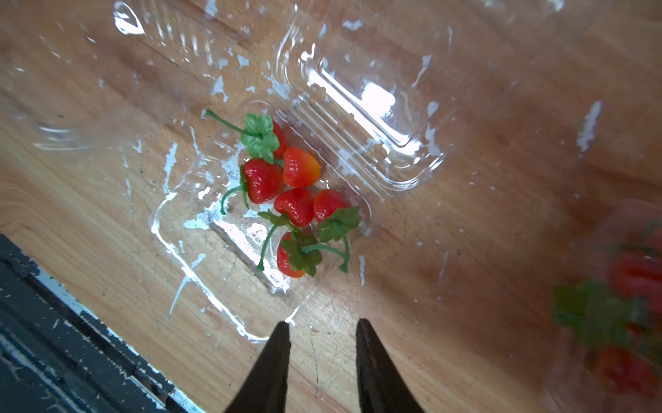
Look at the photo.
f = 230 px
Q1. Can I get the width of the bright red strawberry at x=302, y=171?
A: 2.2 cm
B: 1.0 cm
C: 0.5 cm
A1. A

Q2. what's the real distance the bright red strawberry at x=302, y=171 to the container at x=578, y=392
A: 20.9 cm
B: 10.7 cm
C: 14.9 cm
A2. A

